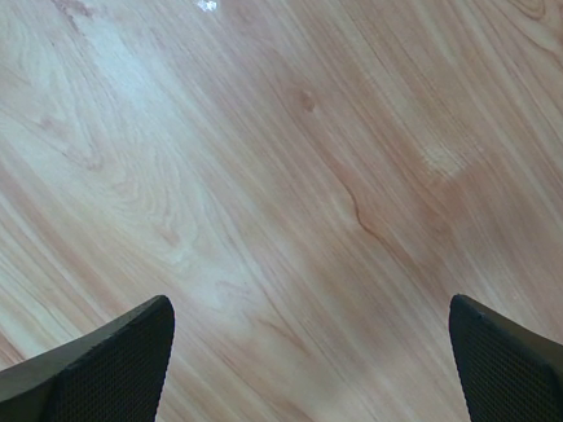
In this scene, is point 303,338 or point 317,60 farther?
point 303,338

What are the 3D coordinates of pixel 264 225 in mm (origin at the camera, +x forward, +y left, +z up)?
(237, 8, -7)

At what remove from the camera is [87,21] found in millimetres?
231

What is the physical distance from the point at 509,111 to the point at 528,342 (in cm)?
14.7

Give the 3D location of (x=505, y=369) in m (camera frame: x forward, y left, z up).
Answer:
(0.102, -0.048, -0.034)

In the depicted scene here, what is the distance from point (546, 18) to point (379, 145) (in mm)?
88

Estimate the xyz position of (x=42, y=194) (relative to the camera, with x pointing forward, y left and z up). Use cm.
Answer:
(24.5, 11.3, 0.7)

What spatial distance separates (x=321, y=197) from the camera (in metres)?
0.23

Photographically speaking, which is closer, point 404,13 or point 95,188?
point 404,13

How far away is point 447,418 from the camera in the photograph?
243 millimetres

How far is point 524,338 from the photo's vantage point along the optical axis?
0.10 meters

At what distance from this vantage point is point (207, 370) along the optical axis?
25.1 cm

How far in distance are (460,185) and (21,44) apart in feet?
0.68

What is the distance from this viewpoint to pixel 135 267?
247 millimetres

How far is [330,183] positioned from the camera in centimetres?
23.1

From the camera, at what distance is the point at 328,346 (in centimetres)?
24.3

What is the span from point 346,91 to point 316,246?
72mm

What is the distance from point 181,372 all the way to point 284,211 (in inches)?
3.86

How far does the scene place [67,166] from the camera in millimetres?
242

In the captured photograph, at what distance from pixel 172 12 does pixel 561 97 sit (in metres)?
0.17
